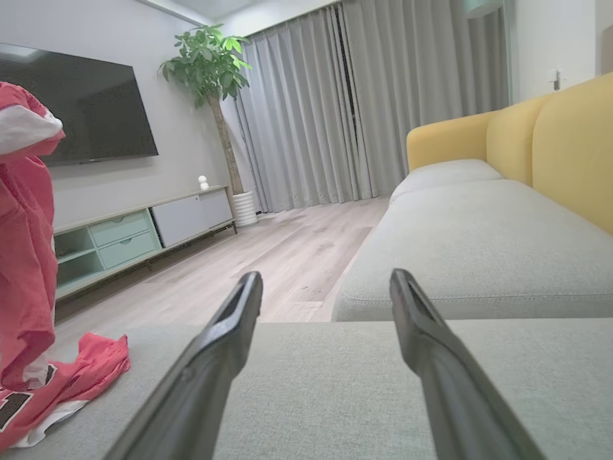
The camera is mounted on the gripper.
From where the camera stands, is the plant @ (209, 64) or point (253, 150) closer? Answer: the plant @ (209, 64)
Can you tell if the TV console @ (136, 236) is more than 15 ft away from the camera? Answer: no
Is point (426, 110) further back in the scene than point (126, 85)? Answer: yes
